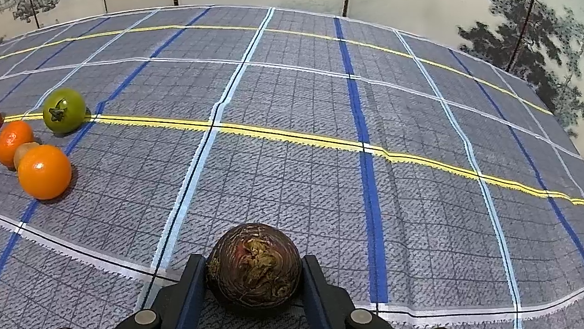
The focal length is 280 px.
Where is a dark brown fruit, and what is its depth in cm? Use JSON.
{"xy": [252, 273], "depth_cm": 10.1}
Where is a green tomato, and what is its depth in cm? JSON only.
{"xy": [65, 108], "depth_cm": 17.4}
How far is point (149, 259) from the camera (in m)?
0.130
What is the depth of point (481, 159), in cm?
17.9
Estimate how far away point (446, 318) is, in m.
0.105
